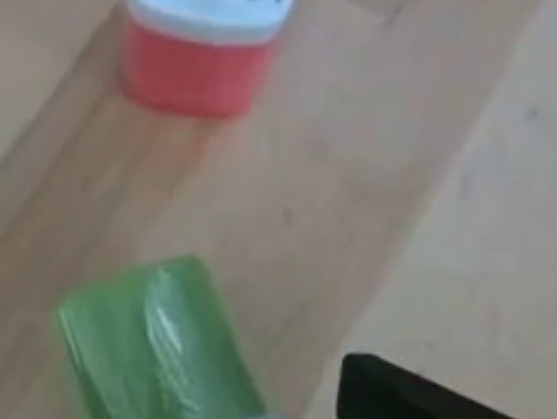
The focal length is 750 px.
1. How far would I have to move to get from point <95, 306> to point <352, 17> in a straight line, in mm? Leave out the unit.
94
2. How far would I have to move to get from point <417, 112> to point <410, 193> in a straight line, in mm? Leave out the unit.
19
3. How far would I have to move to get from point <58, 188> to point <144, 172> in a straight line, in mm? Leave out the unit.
18
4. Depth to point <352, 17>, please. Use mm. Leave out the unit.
176
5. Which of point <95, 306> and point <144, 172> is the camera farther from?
point <144, 172>
